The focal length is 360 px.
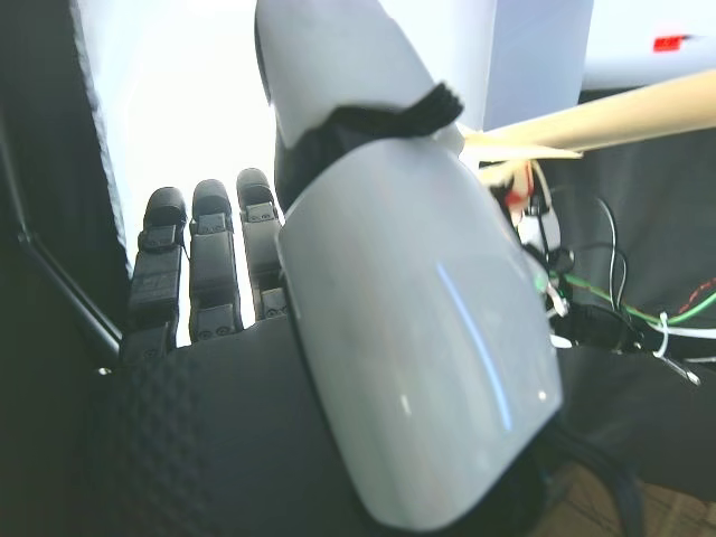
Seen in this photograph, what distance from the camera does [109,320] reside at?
331 mm
